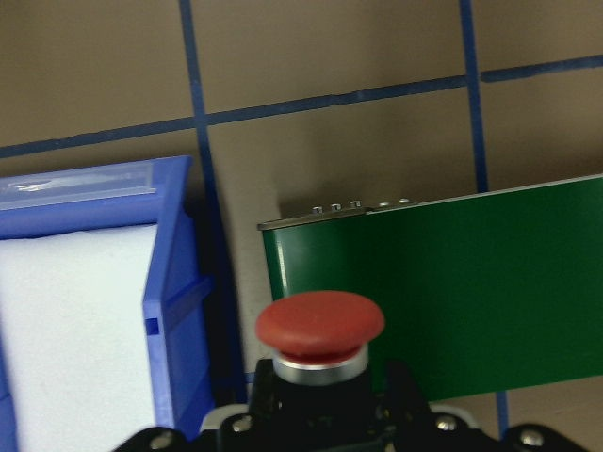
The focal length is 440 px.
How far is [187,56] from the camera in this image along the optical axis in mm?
381

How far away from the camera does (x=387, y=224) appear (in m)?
0.322

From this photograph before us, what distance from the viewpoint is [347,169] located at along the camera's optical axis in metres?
0.388

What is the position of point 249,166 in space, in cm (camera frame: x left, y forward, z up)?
(4.9, 38.9, 5.5)

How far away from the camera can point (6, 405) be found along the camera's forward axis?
1.228 ft

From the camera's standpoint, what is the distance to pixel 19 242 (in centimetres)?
36.9

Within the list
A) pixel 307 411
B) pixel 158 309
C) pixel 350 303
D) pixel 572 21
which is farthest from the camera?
pixel 572 21

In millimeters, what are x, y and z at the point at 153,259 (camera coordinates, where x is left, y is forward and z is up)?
(97, 280, -20)

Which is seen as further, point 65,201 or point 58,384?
point 58,384

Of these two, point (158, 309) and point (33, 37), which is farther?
point (33, 37)

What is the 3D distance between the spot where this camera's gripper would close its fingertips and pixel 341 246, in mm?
171

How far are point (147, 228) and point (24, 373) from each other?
0.559 feet

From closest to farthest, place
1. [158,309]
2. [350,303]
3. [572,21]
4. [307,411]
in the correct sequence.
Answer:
1. [307,411]
2. [350,303]
3. [158,309]
4. [572,21]

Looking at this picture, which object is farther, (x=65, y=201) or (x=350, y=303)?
(x=65, y=201)

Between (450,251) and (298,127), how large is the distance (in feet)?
0.550

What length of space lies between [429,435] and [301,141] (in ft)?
1.012

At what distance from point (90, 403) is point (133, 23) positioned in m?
0.334

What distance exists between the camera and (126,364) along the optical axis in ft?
1.234

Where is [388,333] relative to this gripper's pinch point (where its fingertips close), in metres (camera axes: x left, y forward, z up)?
(-0.051, 0.170, -0.023)

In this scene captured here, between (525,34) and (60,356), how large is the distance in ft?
1.600

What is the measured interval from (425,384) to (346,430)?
22.9 centimetres

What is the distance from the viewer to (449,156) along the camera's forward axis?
1.264 feet

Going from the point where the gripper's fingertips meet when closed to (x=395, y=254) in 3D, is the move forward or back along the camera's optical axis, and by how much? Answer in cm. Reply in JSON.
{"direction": "forward", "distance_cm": 16.4}

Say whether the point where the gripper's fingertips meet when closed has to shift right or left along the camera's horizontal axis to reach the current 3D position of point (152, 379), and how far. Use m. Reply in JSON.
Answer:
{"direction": "left", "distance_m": 0.104}

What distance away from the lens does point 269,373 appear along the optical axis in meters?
0.144

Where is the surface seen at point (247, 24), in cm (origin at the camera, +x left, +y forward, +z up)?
(4.9, 37.8, 17.7)

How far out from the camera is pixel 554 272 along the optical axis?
32.3 cm
